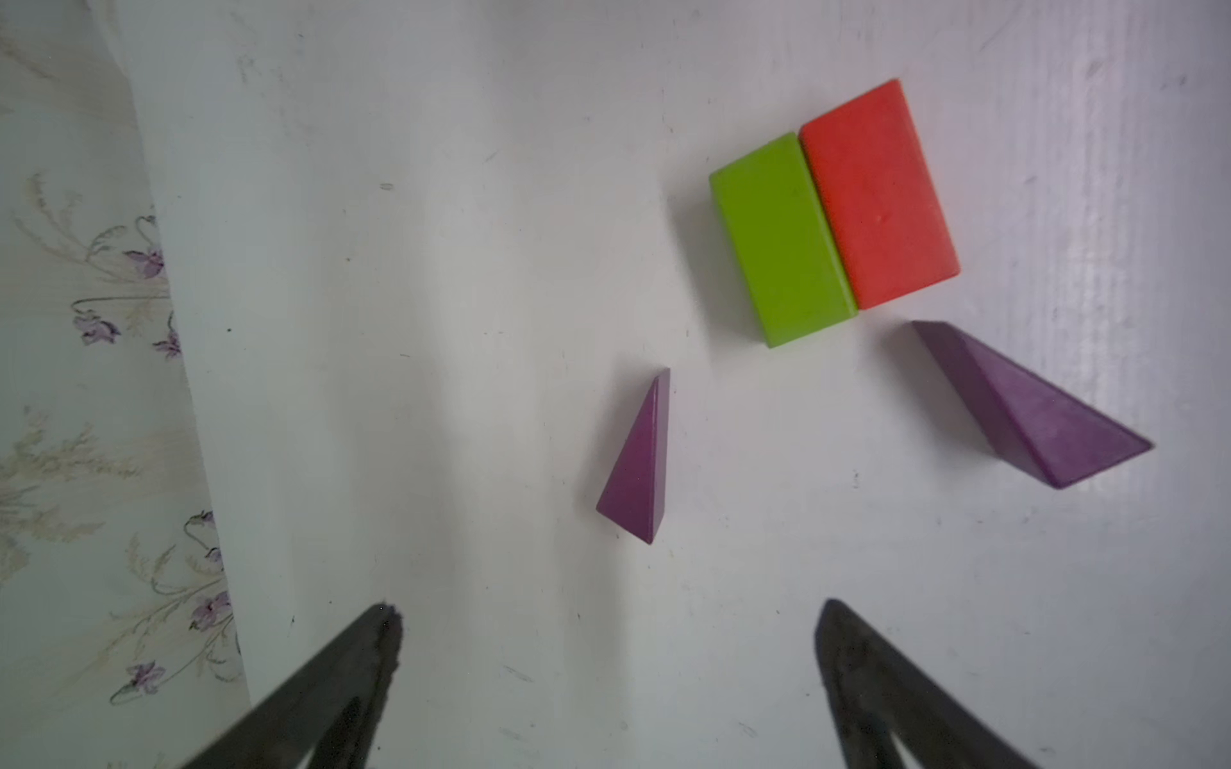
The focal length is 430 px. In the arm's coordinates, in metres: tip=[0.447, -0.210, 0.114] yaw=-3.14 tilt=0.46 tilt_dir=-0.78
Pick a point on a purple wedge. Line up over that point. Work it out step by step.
Purple wedge: pixel (638, 472)
Spot straight below the gripper: (686, 462)
Error right in the image ~ -0.014 m
Error up in the image ~ 0.005 m, after correcting for the viewing angle (in raw pixels, the point is below the landing spot)
Image right, in the arm's axes = (cos(yaw), sin(yaw)) = (cos(-3.14), sin(-3.14)) = (-1.000, -0.002)
Image up, in the arm's axes = (-sin(yaw), cos(yaw)) = (0.002, -1.000)
Move = error right * image right + error up * image up = -0.014 * (-1.000, -0.002) + 0.005 * (0.002, -1.000) = (0.014, -0.005) m
Goal = tip + move = (0.447, -0.210) + (0.014, -0.005) = (0.461, -0.215) m
Distance to move = sqrt(0.014**2 + (-0.005)**2) = 0.015 m
Already lined up (within 0.02 m)? 0.015 < 0.02, so yes
